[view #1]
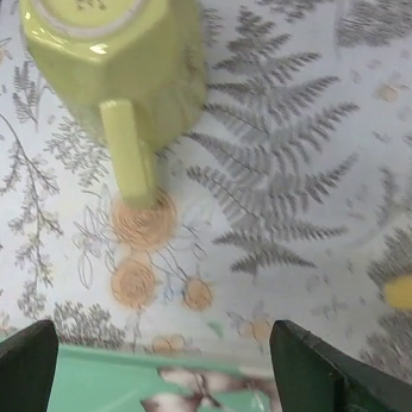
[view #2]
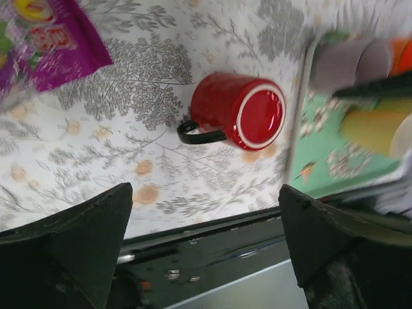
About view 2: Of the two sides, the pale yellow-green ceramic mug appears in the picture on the right.
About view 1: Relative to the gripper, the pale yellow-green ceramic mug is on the left.
